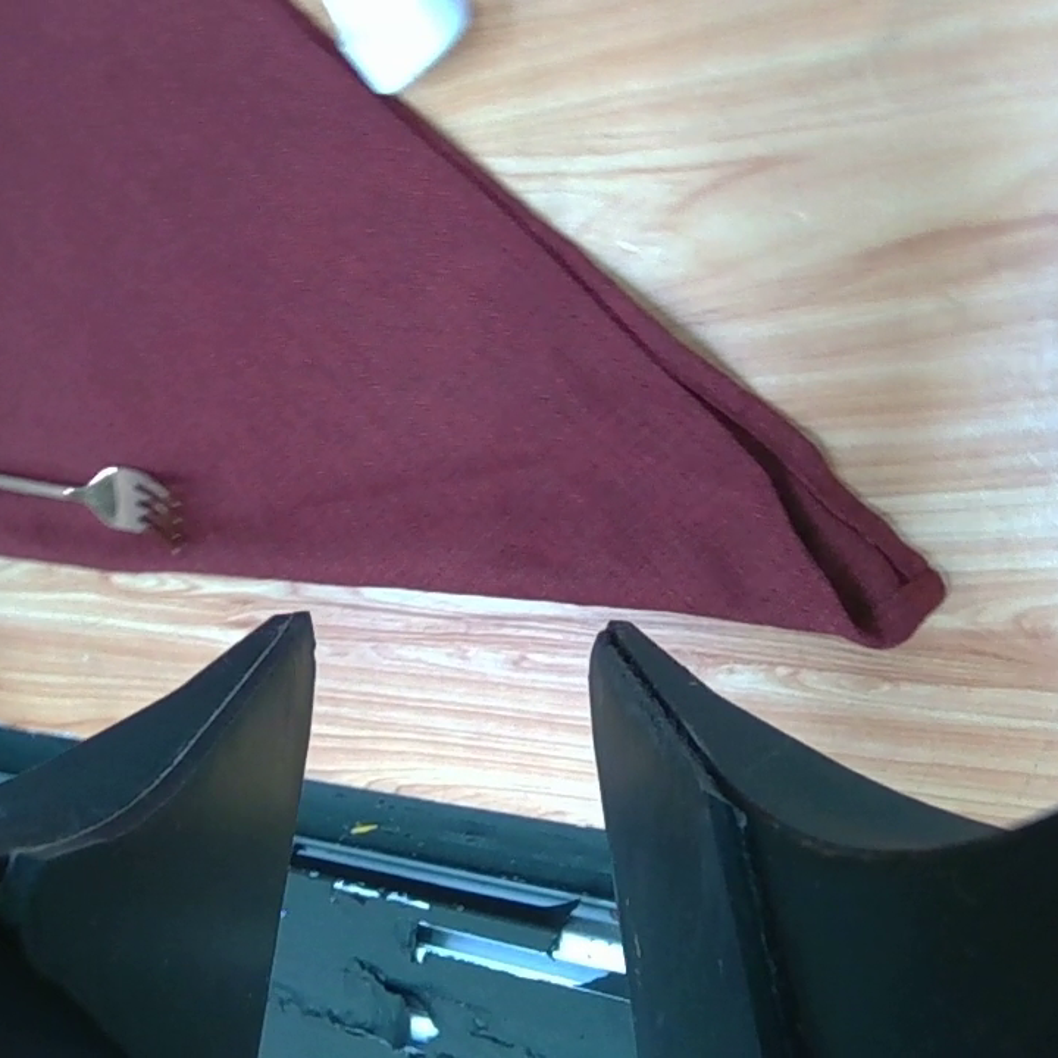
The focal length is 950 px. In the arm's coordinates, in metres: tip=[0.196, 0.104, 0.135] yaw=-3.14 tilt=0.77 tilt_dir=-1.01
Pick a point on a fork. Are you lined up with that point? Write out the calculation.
Fork: at (19, 481)
Spot straight below the gripper: (657, 490)
Error right in the picture ≈ -0.257 m
Error up in the picture ≈ -0.021 m
Picture right, in the arm's axes = (cos(yaw), sin(yaw)) = (cos(-3.14), sin(-3.14)) = (-1.000, -0.002)
Picture up, in the arm's axes = (-sin(yaw), cos(yaw)) = (0.002, -1.000)
Move = error right · picture right + error up · picture up = -0.257 · (-1.000, -0.002) + (-0.021) · (0.002, -1.000) = (0.257, 0.022) m
New position = tip + move = (0.196, 0.104) + (0.257, 0.022) = (0.453, 0.126) m
Length of the move = √(0.257² + 0.022²) = 0.258 m
Lined up (within 0.02 m)? 0.258 ≥ 0.02, so no
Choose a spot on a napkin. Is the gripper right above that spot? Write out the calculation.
Napkin: at (185, 288)
Spot straight below the gripper: (657, 490)
Error right in the picture ≈ -0.162 m
Error up in the picture ≈ 0.053 m
Picture right, in the arm's axes = (cos(yaw), sin(yaw)) = (cos(-3.14), sin(-3.14)) = (-1.000, -0.002)
Picture up, in the arm's axes = (-sin(yaw), cos(yaw)) = (0.002, -1.000)
Move = error right · picture right + error up · picture up = -0.162 · (-1.000, -0.002) + 0.053 · (0.002, -1.000) = (0.162, -0.053) m
New position = tip + move = (0.196, 0.104) + (0.162, -0.053) = (0.358, 0.051) m
Length of the move = √(0.162² + (-0.053)²) = 0.170 m
Lined up (within 0.02 m)? 0.170 ≥ 0.02, so no
